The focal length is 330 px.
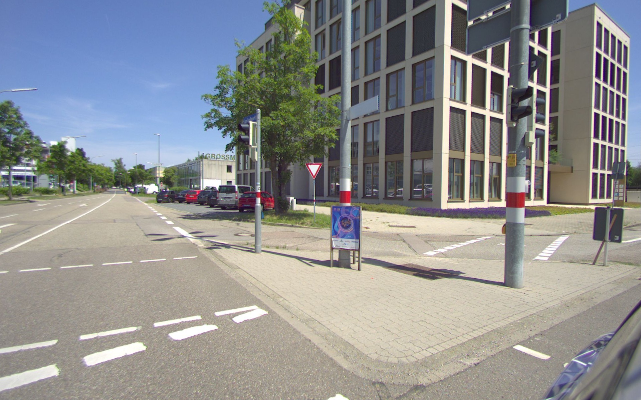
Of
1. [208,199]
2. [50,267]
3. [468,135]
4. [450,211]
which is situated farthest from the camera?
[208,199]

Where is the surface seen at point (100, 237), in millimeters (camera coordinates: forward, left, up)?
(10745, 6978, -1285)

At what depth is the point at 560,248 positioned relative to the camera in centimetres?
990

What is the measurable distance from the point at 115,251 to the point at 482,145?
1016 inches

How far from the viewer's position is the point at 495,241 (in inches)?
440

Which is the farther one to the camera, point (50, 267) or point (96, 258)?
point (96, 258)

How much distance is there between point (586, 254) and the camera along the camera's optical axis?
8880 mm

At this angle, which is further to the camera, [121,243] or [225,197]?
[225,197]

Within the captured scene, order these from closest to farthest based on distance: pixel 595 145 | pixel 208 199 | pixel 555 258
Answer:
pixel 555 258
pixel 208 199
pixel 595 145

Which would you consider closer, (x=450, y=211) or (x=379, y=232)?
(x=379, y=232)

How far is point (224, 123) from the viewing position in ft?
55.3

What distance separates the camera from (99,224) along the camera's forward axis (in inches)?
578

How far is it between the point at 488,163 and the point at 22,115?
4137cm

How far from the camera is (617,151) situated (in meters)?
43.8

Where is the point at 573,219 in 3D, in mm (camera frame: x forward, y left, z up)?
(20427, -15863, -1378)

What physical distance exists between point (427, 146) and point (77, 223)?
850 inches

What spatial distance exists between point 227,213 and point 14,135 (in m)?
23.8

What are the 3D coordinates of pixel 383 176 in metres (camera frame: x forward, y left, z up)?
(27.68, -5.63, 1.57)

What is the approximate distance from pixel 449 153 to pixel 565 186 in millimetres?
28245

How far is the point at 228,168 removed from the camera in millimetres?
76336

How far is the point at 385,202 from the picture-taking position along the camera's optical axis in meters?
27.5

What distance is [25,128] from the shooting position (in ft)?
102

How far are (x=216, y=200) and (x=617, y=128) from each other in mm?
51537
